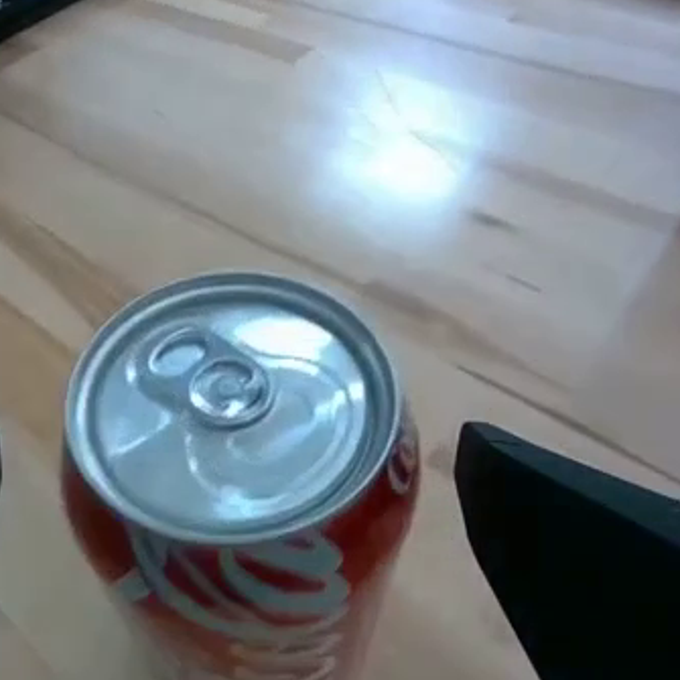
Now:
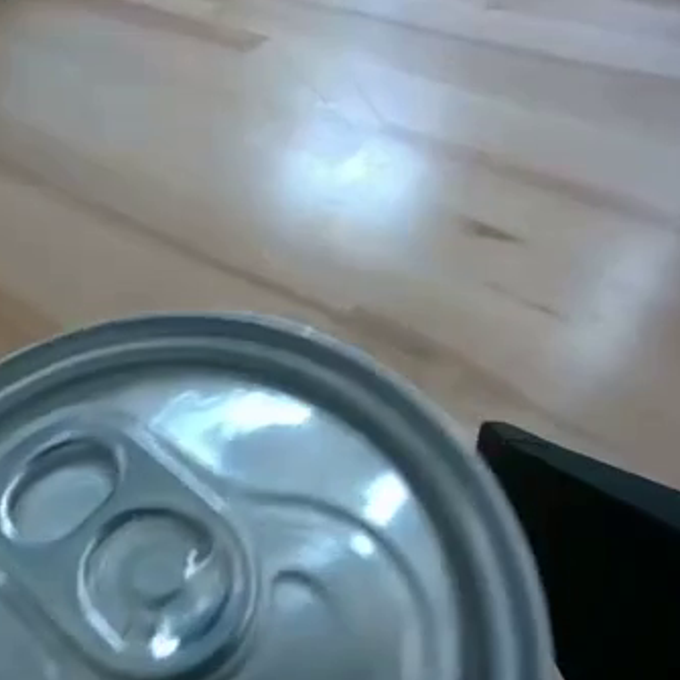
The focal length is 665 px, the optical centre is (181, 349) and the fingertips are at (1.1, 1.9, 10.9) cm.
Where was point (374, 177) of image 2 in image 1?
[397, 174]
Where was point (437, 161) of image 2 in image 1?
[452, 161]
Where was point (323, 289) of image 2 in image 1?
[347, 265]
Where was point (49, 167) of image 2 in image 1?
[124, 160]
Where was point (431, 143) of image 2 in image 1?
[448, 145]
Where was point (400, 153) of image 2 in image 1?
[422, 153]
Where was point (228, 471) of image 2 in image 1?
[263, 348]
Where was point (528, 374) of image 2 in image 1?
[509, 335]
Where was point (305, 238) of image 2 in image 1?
[335, 223]
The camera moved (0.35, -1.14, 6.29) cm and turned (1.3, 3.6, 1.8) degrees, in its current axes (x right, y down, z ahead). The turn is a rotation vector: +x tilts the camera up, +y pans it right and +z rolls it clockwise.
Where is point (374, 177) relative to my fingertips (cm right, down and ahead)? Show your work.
Same point in image 1: (397, 174)
Lens distortion: small
Without the rotation = (397, 174) rotated by (-1.3, -3.6, -1.8) degrees = (345, 187)
Disparity in x = 345 - 374 = -29 px
Pixels from centre = 345 - 181 = 164 px
Depth = (focal length * move right - pixels from centre * move ahead) / disparity = (665 * 0.35 - 164 * 6.29) / (-29) = (232.75 - 1031.56) / (-29) = -798.81 / (-29) = 27.5 cm
Right of the camera = (x - centre x) * depth / focal length = (374 - 181) * 27.5 / 665 = 8.0 cm
Down from the camera = (y - centre y) * depth / focal length = (177 - 349) * 27.5 / 665 = -7.1 cm
Offset = (right, down, depth) - fingertips = (8.0, -7.1, 27.5) - (1.1, 1.9, 10.9) = (6.9, -9.0, 16.6) cm
Is that point where the fingertips would close? no
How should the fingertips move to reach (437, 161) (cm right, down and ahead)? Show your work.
Same point in image 1: (452, 161)
Lens distortion: small
Without the rotation = (452, 161) rotated by (-1.3, -3.6, -1.8) degrees = (397, 174)
Disparity in x = 397 - 437 = -40 px
Pixels from centre = 397 - 181 = 216 px
Depth = (focal length * move right - pixels from centre * move ahead) / disparity = (665 * 0.35 - 216 * 6.29) / (-40) = (232.75 - 1358.64) / (-40) = -1125.89 / (-40) = 28.1 cm
Right of the camera = (x - centre x) * depth / focal length = (437 - 181) * 28.1 / 665 = 10.8 cm
Down from the camera = (y - centre y) * depth / focal length = (161 - 349) * 28.1 / 665 = -7.9 cm
Offset = (right, down, depth) - fingertips = (10.8, -7.9, 28.1) - (1.1, 1.9, 10.9) = (9.7, -9.8, 17.2) cm
Is that point where the fingertips would close? no
